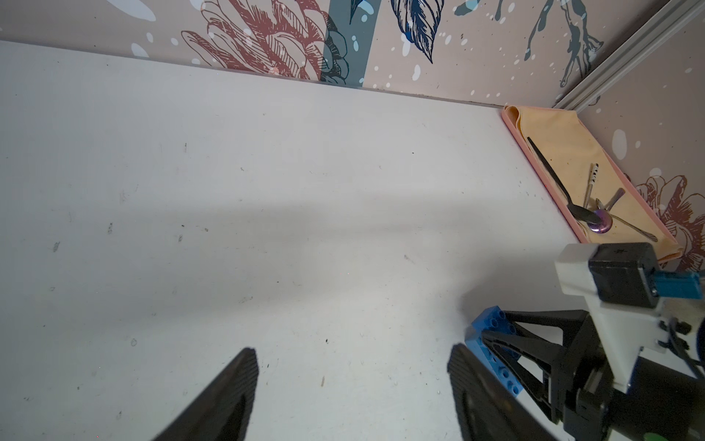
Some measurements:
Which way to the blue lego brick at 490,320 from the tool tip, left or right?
I'm going with right.
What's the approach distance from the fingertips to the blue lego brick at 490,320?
I'd say 124 millimeters.
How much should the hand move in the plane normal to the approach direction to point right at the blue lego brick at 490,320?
It's 147 millimeters to the right and 122 millimeters down.
